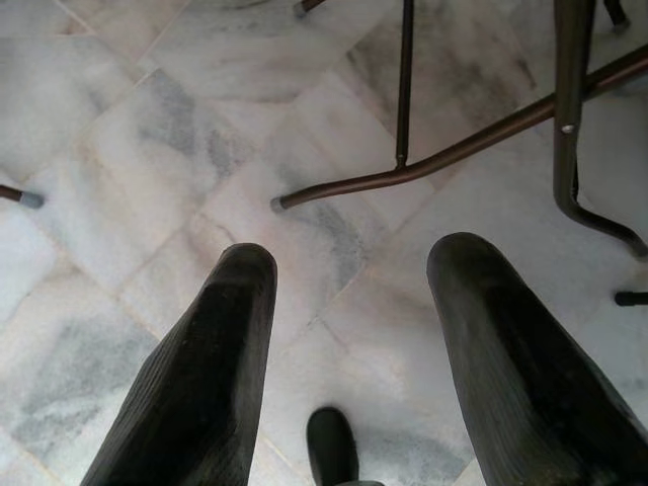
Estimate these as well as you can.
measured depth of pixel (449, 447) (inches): 25
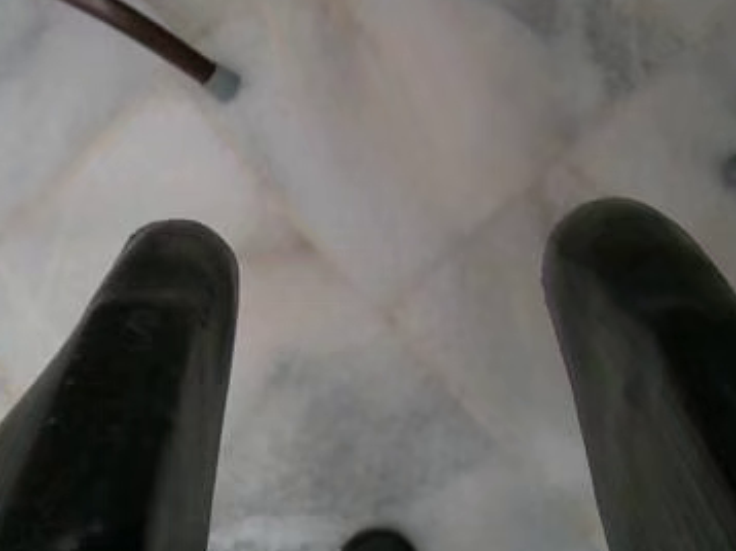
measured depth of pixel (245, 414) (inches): 25
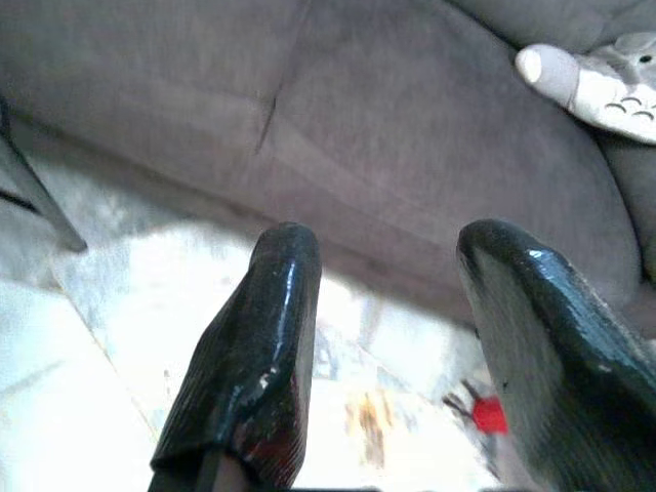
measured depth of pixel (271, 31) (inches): 20
